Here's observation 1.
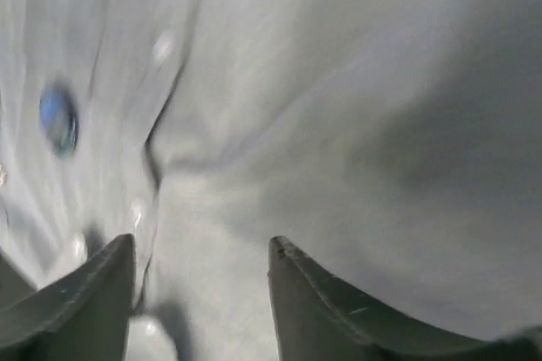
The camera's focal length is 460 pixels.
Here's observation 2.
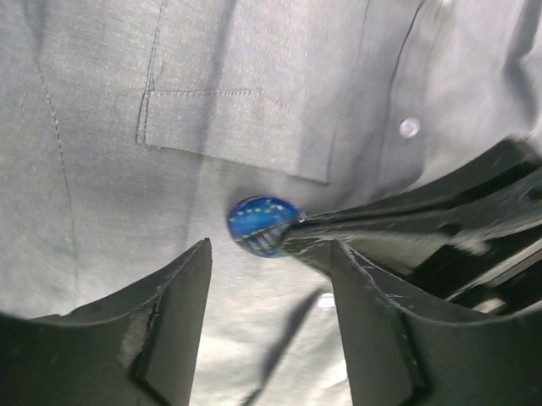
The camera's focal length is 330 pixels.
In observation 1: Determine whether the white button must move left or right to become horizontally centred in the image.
Right.
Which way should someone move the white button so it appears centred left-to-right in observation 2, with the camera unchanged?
Left.
